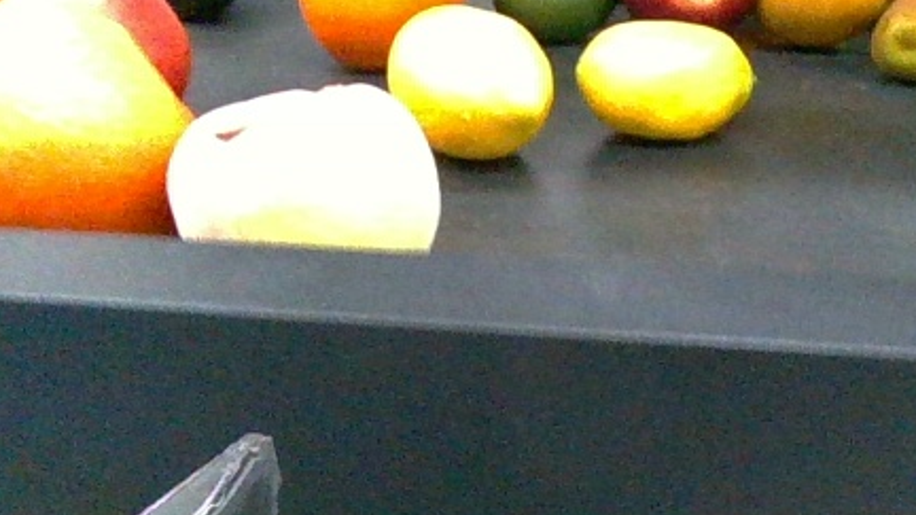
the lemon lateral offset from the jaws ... 0.048 meters left
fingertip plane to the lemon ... 0.270 meters
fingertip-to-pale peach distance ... 0.155 meters
